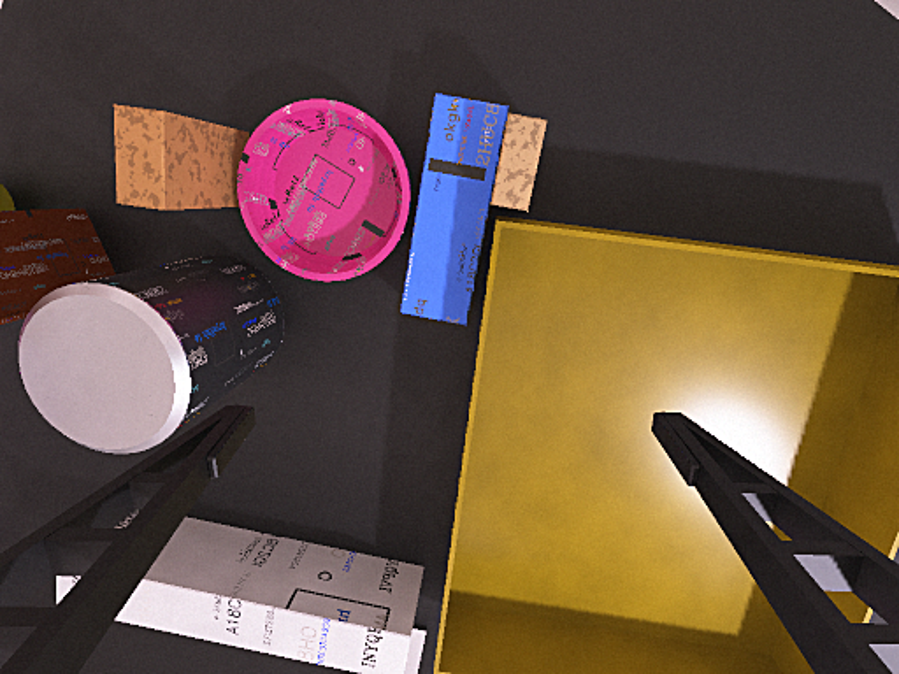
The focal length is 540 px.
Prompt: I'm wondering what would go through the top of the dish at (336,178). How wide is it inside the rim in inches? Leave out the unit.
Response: 3.2

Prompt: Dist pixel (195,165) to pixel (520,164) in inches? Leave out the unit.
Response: 5.8

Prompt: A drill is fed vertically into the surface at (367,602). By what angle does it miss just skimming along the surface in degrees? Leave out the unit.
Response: 0

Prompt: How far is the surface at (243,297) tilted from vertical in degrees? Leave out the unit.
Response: 0

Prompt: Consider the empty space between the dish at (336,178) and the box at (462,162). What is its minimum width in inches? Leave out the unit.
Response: 0.2

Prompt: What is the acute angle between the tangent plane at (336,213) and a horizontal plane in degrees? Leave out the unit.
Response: 0

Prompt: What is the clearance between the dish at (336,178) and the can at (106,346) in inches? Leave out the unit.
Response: 0.7

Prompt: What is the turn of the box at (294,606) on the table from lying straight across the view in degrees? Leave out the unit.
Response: 10

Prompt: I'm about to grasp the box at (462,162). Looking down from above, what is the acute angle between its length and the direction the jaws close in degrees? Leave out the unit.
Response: 80

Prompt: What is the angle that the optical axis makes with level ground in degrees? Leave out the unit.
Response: 75

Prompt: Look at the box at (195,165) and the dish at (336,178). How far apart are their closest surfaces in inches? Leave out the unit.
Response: 0.2

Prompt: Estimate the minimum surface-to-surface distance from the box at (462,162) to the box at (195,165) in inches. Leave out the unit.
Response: 3.9

